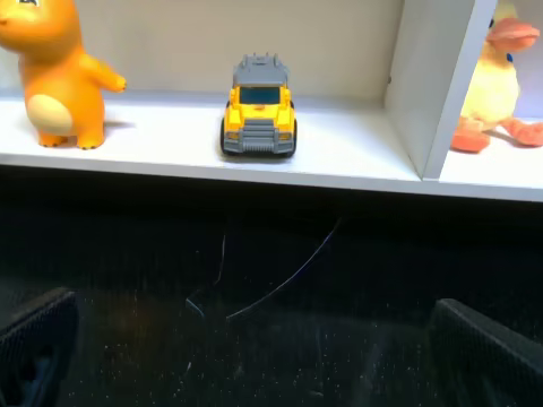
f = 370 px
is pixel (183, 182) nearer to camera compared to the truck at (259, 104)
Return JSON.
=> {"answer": false}
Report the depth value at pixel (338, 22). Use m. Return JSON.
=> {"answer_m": 0.410}
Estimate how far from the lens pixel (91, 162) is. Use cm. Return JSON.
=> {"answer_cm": 30.5}
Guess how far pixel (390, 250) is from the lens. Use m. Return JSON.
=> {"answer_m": 0.361}
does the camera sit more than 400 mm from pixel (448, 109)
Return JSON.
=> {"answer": false}
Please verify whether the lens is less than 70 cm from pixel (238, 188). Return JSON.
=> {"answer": true}
